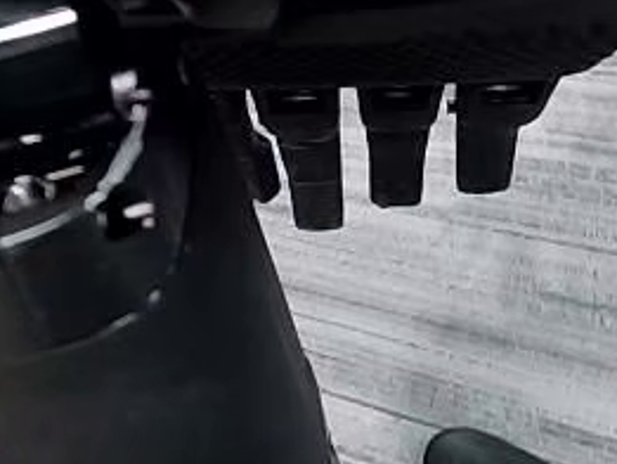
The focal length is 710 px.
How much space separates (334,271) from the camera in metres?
0.666

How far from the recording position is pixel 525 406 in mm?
583

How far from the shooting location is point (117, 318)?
0.066 metres

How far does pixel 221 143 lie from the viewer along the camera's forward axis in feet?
0.242

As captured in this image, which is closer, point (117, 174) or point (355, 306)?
point (117, 174)

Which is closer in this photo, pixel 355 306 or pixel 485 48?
pixel 485 48

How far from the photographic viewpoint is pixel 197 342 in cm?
7.1

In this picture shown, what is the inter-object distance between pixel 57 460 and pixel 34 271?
2.4 cm

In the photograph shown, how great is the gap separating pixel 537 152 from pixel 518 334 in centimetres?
16.0

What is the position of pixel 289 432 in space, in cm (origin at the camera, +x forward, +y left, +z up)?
(8.3, 0.2, -2.3)

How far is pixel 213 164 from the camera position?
0.236 ft

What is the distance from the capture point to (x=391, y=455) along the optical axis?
2.001 feet

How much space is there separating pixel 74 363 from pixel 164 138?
0.90 inches

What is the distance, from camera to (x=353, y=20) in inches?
2.43

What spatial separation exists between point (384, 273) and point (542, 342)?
14.9cm

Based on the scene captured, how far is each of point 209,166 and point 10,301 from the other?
2.2 centimetres

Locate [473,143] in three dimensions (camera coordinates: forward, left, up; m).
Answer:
(0.128, -0.029, 0.016)

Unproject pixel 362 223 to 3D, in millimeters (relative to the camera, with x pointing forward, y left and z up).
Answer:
(667, -51, 9)

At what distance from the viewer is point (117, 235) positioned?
0.063 meters

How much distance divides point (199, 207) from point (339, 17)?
0.072ft
